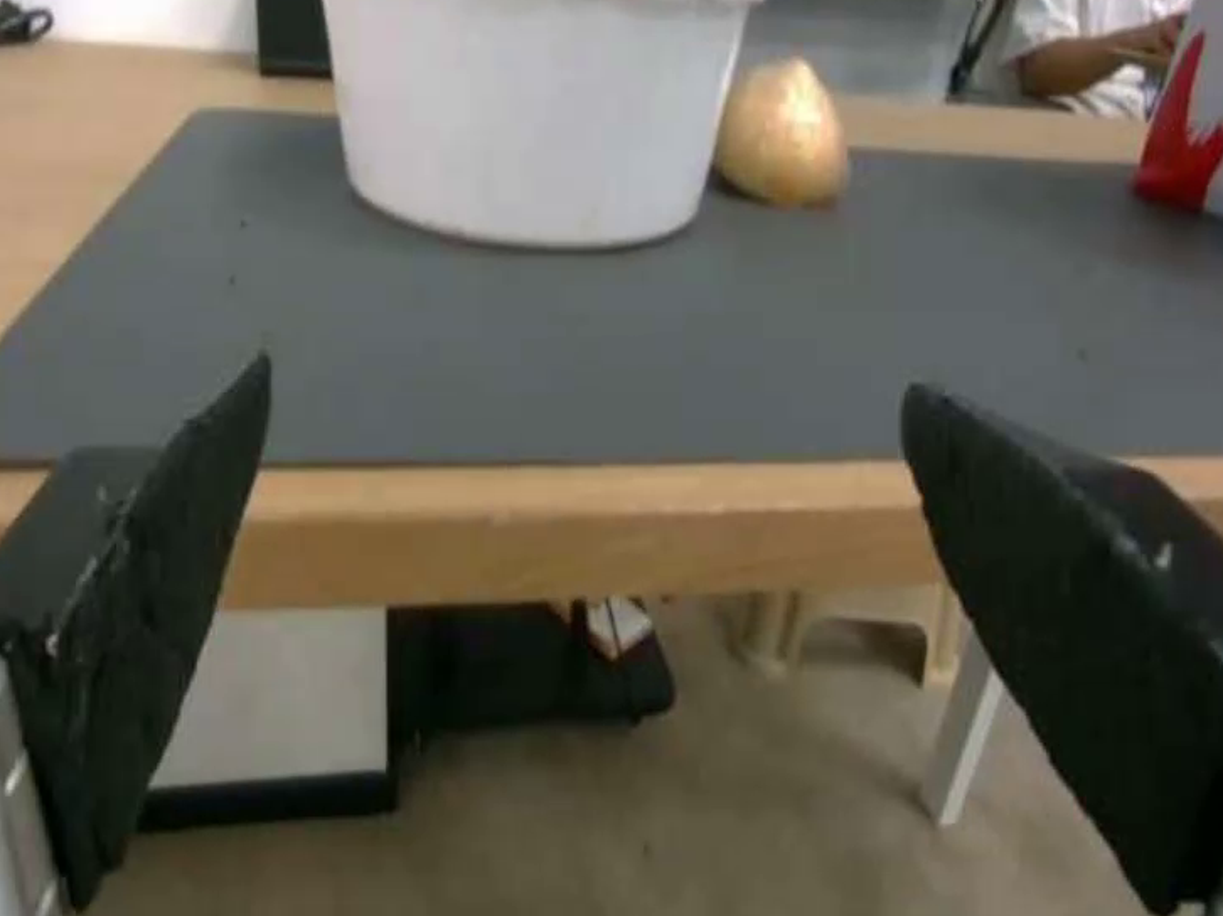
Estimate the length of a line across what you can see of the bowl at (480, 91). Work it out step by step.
True size: about 18.5 cm
Opposite edges: (333, 75), (720, 118)
Size in pixels = sqrt((720 - 333)^2 + (118 - 75)^2) = 389 px
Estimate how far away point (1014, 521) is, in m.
0.10
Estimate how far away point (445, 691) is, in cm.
123.3
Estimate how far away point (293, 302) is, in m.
0.31
